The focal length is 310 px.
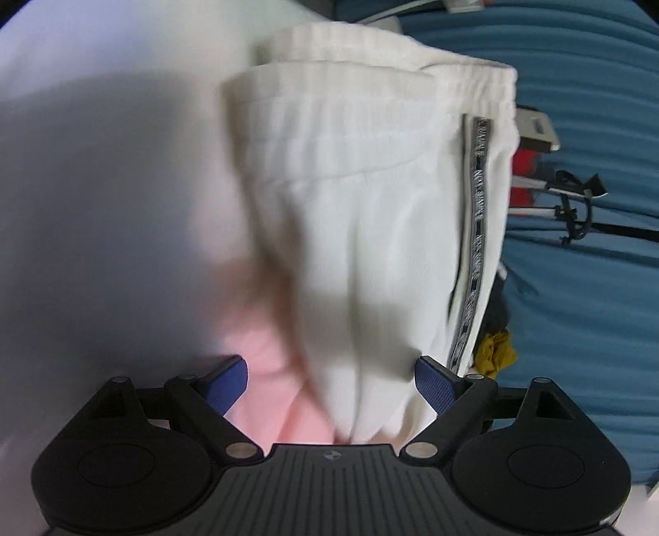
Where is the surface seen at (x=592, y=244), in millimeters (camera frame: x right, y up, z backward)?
(1205, 196, -1029)

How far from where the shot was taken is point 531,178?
99.5 centimetres

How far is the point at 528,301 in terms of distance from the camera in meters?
1.301

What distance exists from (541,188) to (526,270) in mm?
470

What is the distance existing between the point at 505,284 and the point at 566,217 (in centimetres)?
53.0

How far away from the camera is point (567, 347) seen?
124.0 centimetres

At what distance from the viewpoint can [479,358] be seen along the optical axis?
1128mm

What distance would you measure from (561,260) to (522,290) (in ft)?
0.831

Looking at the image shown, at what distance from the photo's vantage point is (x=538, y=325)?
1.307 m

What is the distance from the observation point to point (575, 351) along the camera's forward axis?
1.219 meters

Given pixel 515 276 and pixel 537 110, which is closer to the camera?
pixel 537 110

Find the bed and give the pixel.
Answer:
(103, 186)

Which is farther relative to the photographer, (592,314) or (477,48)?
(592,314)

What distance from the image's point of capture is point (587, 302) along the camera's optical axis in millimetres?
1122

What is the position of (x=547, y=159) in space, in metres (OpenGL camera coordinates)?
(0.954, 0.562, -1.024)

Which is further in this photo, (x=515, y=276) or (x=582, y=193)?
(x=515, y=276)

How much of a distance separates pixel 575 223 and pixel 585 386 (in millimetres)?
1021

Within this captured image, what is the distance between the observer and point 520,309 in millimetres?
1339
